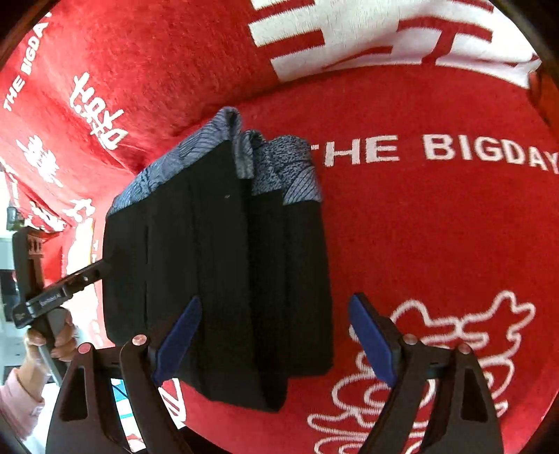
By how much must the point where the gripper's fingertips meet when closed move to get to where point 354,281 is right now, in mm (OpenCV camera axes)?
(53, -6, 10)

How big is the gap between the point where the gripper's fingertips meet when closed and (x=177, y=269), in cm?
7.2

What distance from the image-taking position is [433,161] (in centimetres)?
12.2

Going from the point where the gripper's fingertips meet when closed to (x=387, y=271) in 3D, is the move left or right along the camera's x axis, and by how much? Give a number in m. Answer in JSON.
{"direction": "right", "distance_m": 0.074}

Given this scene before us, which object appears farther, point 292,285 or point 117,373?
point 292,285

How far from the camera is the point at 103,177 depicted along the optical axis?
354mm

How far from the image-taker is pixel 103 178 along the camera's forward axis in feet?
1.17

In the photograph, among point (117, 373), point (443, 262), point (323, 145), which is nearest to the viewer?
point (117, 373)

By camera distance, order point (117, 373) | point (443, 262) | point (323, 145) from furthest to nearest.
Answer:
1. point (323, 145)
2. point (443, 262)
3. point (117, 373)

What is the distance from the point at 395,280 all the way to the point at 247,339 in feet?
0.33

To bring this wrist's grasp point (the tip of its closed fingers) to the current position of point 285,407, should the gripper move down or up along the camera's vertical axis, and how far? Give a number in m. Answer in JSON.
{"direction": "down", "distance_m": 0.109}

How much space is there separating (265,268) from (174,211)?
0.257 ft

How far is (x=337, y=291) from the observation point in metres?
0.14

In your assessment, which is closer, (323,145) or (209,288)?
(209,288)

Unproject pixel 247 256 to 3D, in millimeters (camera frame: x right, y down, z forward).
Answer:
(-14, 10, 111)

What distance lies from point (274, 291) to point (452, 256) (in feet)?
0.40

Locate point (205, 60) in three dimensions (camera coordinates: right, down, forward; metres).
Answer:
(-0.060, -0.154, 0.133)

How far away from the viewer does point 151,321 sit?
6.13 inches

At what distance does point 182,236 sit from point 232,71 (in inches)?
5.94

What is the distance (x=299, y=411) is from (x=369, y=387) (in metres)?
0.06

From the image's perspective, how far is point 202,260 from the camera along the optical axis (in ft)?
0.41

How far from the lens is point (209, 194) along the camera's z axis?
4.86 inches

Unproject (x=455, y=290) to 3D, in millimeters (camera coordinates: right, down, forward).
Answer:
(120, 35, 103)

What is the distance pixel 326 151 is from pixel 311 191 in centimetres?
6.1

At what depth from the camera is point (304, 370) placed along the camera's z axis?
0.363 feet

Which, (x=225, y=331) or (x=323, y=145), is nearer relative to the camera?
(x=225, y=331)

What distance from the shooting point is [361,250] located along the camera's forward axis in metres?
0.14
